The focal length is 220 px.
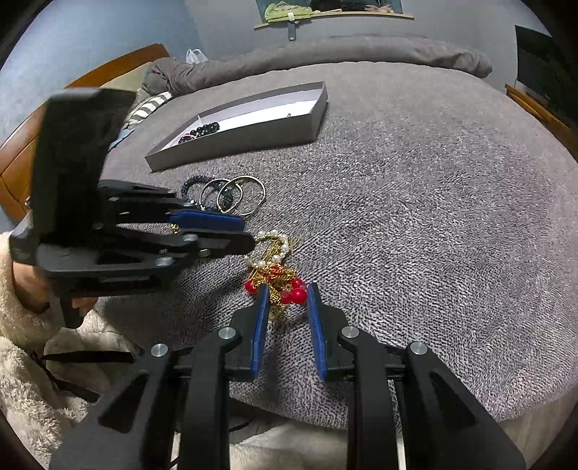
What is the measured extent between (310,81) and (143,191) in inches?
20.97

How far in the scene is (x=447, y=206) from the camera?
151mm

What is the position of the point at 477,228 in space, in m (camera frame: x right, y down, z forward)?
(0.158, -0.008, 0.134)

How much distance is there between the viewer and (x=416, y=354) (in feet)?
0.203

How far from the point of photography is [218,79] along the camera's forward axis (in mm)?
817

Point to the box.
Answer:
(253, 119)

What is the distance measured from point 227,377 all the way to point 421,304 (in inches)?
4.86

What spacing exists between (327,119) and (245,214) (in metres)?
0.184

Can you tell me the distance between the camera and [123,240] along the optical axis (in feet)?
0.329

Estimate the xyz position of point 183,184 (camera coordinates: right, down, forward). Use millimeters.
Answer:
(-122, -63, 240)

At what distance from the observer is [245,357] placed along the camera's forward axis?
6.9 cm

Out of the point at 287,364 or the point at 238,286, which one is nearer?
the point at 287,364

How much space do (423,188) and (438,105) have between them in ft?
0.800

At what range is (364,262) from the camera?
0.489ft

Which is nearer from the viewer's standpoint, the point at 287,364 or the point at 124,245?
the point at 124,245

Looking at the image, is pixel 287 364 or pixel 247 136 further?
pixel 247 136

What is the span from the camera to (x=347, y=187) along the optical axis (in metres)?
0.187

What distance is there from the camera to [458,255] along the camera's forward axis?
13.0 centimetres
